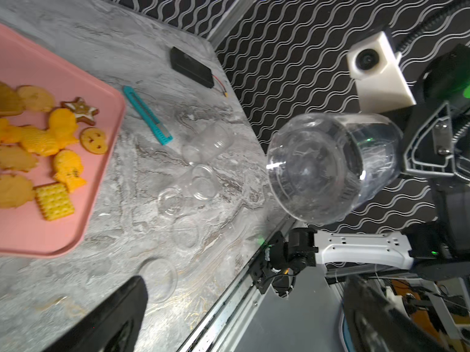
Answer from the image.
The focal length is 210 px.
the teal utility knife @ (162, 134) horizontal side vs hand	Left.
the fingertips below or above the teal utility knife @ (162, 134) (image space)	Below.
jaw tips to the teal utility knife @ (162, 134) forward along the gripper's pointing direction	39.3 centimetres.
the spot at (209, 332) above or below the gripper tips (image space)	Below.
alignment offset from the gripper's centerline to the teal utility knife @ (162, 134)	Left by 19.1 centimetres; down by 4.8 centimetres.
